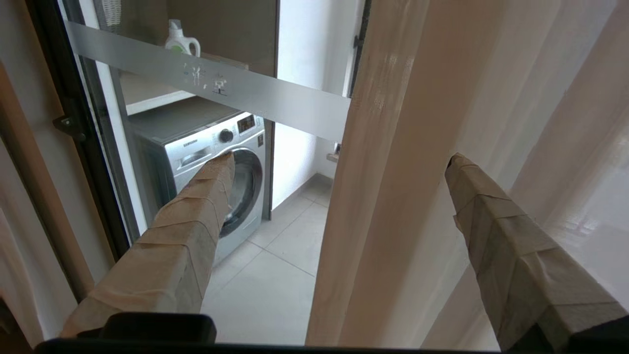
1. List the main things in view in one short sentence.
A front-loading washing machine, a white bottle on a shelf, a glass panel with a frosted band, pale curtains, a tiled floor and two gripper fingers are in view.
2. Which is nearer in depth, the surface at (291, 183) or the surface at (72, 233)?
the surface at (72, 233)
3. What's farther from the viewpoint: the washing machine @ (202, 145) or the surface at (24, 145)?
the washing machine @ (202, 145)
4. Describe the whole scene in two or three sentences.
The camera looks past a dark-framed glass panel and pale curtains into a small space with a light tiled floor. A front-loading washing machine stands there beneath a shelf holding a white bottle. Two wrapped gripper fingers reach in from the bottom of the view.
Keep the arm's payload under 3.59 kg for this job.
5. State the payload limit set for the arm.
Under 3.59 kg
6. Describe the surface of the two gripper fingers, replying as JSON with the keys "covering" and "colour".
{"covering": "wrapped in overlapping strips of tape-like material", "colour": "beige"}
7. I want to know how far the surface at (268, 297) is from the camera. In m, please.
about 1.58 meters
